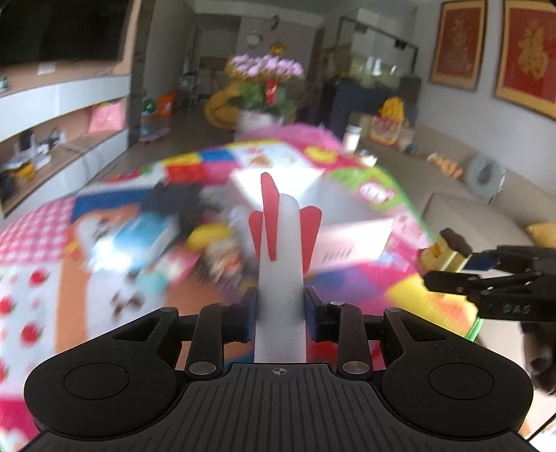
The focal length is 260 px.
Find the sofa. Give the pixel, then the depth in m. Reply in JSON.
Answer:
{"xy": [472, 215], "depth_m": 1.037}

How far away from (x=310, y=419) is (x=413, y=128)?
2.828 m

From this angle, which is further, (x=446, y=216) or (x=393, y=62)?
(x=393, y=62)

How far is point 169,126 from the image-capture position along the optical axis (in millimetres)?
3007

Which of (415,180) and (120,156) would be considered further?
(120,156)

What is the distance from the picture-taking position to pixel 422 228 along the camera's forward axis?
549 mm

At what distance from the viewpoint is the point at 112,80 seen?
150.5cm

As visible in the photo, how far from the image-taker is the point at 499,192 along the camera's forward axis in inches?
49.91

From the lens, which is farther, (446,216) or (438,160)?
(438,160)

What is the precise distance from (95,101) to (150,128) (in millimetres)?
1477

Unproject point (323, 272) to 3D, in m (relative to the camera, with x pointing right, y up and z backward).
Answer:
(0.060, -0.057, -0.345)

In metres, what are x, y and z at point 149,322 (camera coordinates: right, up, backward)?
(-0.048, -0.034, -0.083)

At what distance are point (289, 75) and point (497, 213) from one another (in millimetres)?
1458

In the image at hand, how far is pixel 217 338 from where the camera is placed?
0.248ft

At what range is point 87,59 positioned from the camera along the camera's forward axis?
1154 mm

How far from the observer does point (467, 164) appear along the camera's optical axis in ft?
4.954

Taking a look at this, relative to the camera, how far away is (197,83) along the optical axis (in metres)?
4.863

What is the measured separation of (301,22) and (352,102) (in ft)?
11.952
